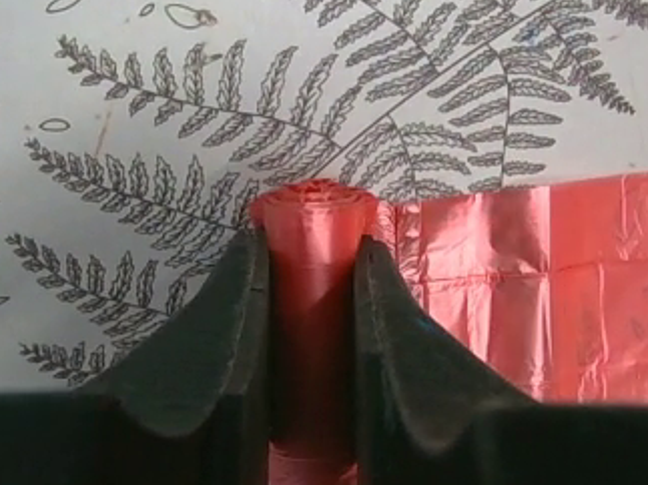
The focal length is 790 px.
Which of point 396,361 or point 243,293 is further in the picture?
point 243,293

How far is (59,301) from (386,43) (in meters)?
0.075

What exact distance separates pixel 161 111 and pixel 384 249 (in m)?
0.046

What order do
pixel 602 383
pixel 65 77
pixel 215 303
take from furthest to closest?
1. pixel 602 383
2. pixel 65 77
3. pixel 215 303

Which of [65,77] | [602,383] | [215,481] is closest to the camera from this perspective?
[215,481]

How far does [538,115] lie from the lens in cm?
14.8

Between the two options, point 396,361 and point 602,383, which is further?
point 602,383

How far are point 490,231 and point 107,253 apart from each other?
0.238 feet

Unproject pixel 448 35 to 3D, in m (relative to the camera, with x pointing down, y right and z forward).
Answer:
(-0.038, 0.023, 0.143)

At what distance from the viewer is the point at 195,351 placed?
91 millimetres

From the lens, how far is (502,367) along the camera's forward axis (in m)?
0.160

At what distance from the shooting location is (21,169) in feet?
0.446

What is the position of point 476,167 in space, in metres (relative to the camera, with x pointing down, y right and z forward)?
(-0.014, 0.029, 0.148)

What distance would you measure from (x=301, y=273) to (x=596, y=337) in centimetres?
7.0

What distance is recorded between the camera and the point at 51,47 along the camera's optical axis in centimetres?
13.3

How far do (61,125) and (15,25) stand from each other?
1.9cm

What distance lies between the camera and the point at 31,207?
0.137m

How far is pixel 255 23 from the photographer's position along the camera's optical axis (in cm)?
13.7

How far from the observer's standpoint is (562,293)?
16.1 centimetres

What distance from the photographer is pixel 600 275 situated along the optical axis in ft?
0.532

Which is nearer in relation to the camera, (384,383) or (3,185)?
(384,383)

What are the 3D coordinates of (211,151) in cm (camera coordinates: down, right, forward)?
(-1.6, -2.0, 14.0)

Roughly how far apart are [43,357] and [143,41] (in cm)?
5.9
